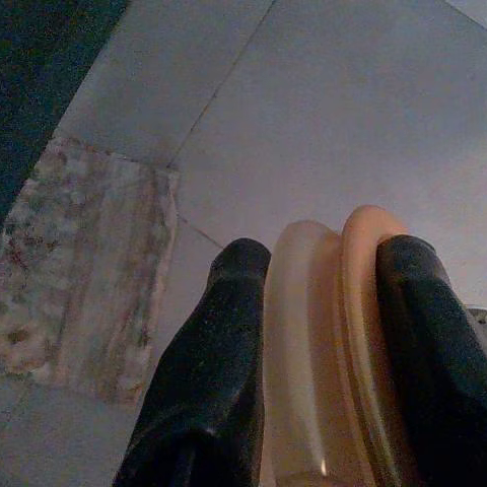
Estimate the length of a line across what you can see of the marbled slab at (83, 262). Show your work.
Physical size ~ 41.2 cm
Edge pixels: (50, 383), (113, 155)
Size in the image = sqrt((113 - 50)**2 + (383 - 155)**2) = 237 px
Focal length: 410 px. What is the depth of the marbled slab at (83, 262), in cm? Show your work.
Depth = focal length * physical size / size in the image = 410 * 41.2 / 237 = 71.3 cm
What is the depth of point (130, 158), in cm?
67.1
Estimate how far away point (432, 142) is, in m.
0.630
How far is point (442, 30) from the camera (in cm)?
60.9
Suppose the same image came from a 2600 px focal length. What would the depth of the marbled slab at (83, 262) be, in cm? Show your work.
Depth = focal length * physical size / size in the image = 2600 * 41.2 / 237 = 452.0 cm
